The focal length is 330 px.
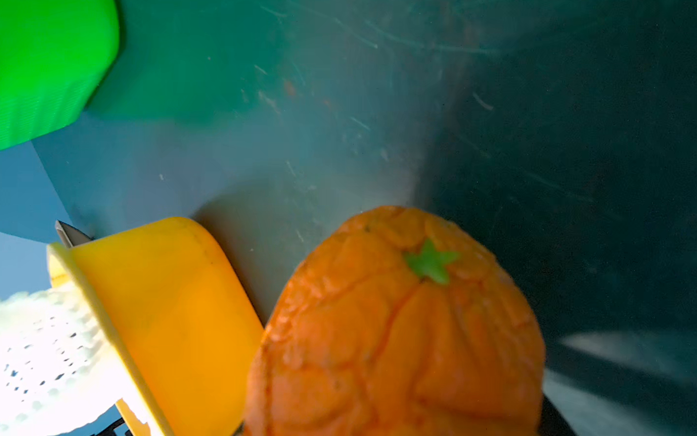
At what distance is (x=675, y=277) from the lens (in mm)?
63

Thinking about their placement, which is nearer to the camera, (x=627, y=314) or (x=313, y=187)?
(x=627, y=314)

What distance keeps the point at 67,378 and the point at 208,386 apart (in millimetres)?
56

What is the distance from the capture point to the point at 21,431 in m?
0.203

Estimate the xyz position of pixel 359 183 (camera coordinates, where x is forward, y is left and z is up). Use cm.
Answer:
(11.8, -0.5, 1.2)

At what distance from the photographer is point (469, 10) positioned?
7.2 centimetres

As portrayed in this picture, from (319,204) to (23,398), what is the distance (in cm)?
17.9

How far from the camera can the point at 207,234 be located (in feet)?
0.705

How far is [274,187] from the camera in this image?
157 millimetres

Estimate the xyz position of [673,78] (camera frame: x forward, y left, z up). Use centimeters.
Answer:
(5.2, -6.1, 2.4)

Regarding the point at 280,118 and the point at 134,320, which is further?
the point at 134,320

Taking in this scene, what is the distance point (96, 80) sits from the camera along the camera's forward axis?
23.3 centimetres

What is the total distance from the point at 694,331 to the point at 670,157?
0.038 m

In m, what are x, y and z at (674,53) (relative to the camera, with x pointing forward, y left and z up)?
(0.051, -0.060, 0.028)

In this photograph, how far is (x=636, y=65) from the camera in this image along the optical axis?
0.055 m

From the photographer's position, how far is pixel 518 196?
0.081 metres

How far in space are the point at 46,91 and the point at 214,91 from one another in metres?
0.116

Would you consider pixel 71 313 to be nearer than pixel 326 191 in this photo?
No

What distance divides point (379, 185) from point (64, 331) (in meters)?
0.146

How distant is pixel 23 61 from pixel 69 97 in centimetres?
7.3

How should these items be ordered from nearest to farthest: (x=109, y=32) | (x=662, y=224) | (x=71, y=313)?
(x=662, y=224) → (x=71, y=313) → (x=109, y=32)

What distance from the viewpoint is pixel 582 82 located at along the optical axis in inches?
2.46

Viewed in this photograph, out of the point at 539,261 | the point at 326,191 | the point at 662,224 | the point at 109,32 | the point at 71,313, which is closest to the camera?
the point at 662,224
